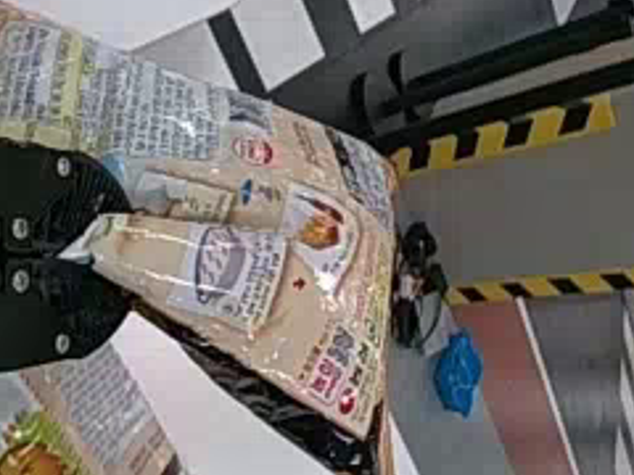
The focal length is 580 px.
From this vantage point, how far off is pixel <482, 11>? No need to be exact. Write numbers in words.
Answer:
Three hundred sixty-nine centimetres
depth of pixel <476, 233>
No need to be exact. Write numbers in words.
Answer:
Two hundred twenty-eight centimetres
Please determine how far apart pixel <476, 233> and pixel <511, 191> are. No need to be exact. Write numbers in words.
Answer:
Twenty-three centimetres
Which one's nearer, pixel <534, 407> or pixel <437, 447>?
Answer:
Pixel <437, 447>
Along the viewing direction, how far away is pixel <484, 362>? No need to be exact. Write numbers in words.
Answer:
Two hundred sixty-one centimetres
